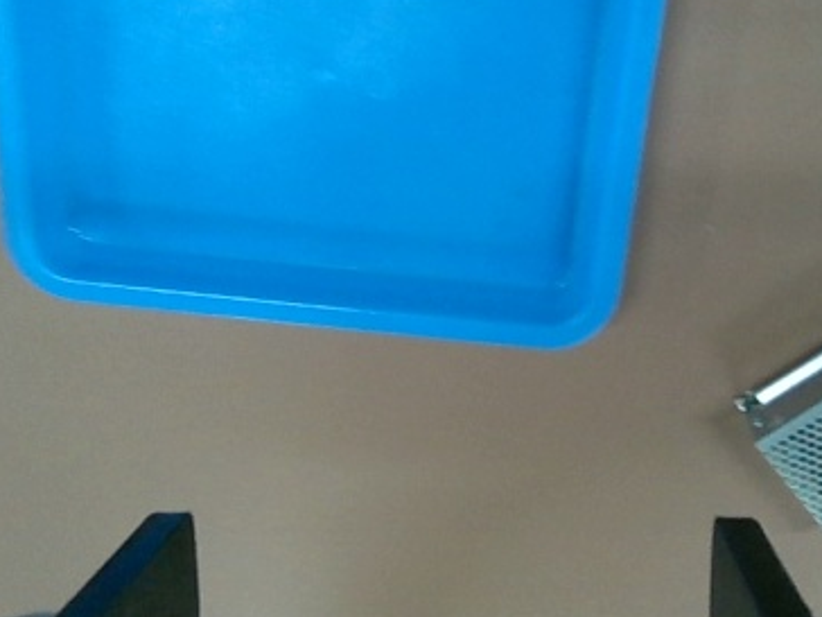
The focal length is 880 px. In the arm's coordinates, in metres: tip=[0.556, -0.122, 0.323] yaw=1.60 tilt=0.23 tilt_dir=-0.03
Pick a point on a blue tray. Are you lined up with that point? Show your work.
Blue tray: pixel (321, 55)
Where the gripper would land: (496, 159)
Error right in the picture ≈ -0.090 m
Error up in the picture ≈ 0.059 m
Picture right, in the arm's axes = (cos(yaw), sin(yaw)) = (cos(1.60), sin(1.60)) = (-0.029, 1.000)
Picture up, in the arm's axes = (-sin(yaw), cos(yaw)) = (-1.000, -0.029)
Move = error right · picture right + error up · picture up = -0.090 · (-0.029, 1.000) + 0.059 · (-1.000, -0.029) = (-0.056, -0.092) m
Target = tip + move = (0.556, -0.122) + (-0.056, -0.092) = (0.500, -0.214) m
Distance to move = √((-0.056)² + (-0.092)²) = 0.108 m
Lined up (within 0.02 m)? 0.108 ≥ 0.02, so no
